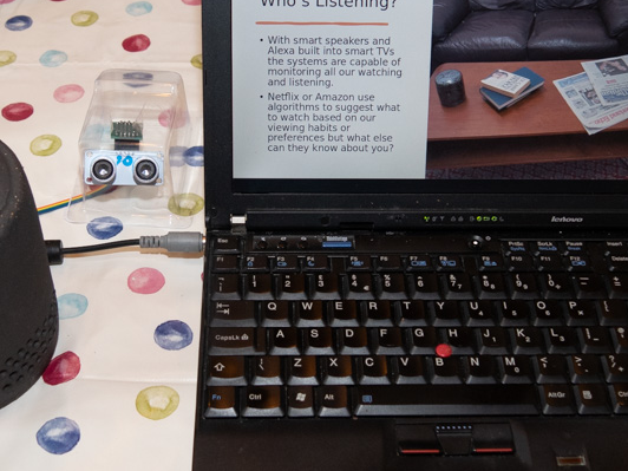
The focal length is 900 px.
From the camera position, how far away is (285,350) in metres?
0.59

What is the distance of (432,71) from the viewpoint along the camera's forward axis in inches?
25.8

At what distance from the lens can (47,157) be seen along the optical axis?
776mm

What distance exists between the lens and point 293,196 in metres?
0.67

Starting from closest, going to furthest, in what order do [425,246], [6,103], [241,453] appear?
1. [241,453]
2. [425,246]
3. [6,103]

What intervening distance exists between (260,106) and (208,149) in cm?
5

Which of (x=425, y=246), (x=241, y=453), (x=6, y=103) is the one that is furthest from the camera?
(x=6, y=103)

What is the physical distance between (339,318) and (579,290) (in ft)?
0.56

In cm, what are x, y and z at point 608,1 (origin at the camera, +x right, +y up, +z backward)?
(21, 17, -63)

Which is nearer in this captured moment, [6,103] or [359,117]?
[359,117]

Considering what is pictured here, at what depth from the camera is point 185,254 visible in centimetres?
69

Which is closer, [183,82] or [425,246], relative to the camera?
[425,246]

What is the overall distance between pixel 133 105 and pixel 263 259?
0.24m

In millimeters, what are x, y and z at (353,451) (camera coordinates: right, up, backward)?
(24, -132, -553)

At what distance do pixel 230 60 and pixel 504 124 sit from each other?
0.21 meters

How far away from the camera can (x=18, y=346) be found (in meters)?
0.57

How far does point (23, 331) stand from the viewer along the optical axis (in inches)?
22.1

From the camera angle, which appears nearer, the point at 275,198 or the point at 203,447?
the point at 203,447

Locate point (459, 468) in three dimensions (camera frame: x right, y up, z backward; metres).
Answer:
(0.09, -0.14, -0.55)

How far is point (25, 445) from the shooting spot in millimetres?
577

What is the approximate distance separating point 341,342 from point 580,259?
0.19 m

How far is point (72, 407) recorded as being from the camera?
23.6 inches

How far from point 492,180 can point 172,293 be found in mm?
254
